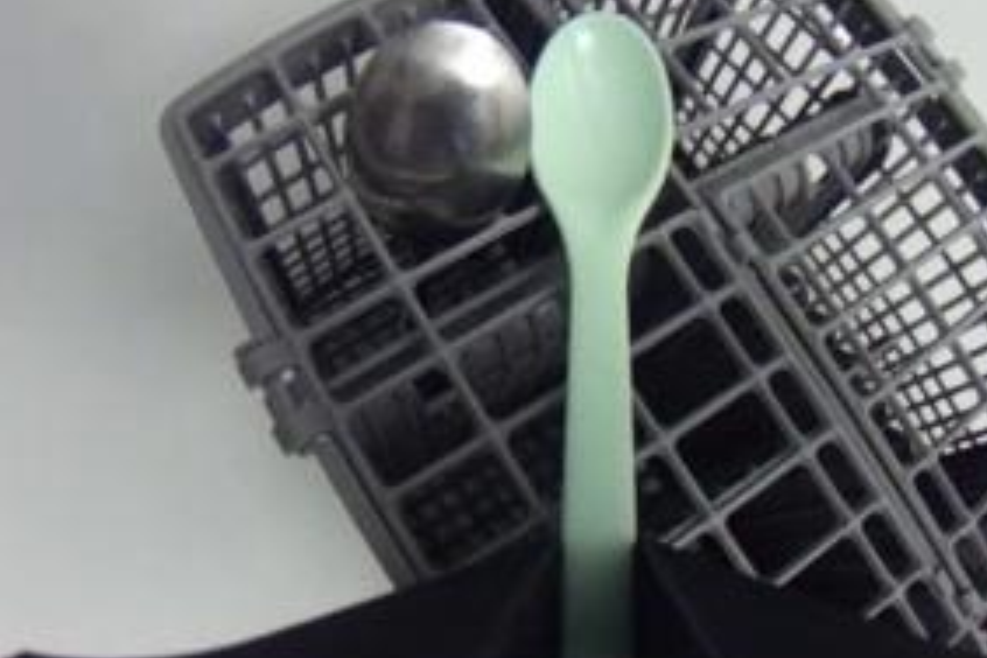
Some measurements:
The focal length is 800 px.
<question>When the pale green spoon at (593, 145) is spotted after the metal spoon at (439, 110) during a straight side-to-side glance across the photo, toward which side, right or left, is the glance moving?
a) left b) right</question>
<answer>b</answer>
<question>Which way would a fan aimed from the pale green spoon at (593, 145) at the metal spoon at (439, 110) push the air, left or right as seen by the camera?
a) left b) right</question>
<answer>a</answer>
